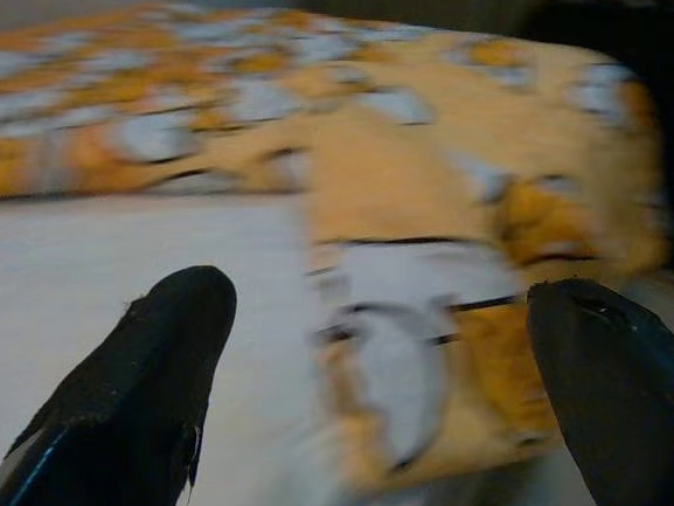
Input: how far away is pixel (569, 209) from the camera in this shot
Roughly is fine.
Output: roughly 46cm
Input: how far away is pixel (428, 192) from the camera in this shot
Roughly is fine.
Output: roughly 42cm
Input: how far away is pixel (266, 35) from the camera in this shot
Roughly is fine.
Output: roughly 97cm
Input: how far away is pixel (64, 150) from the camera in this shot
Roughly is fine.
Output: roughly 52cm
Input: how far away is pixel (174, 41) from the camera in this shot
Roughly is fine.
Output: roughly 97cm
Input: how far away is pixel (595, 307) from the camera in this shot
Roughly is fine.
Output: roughly 8cm
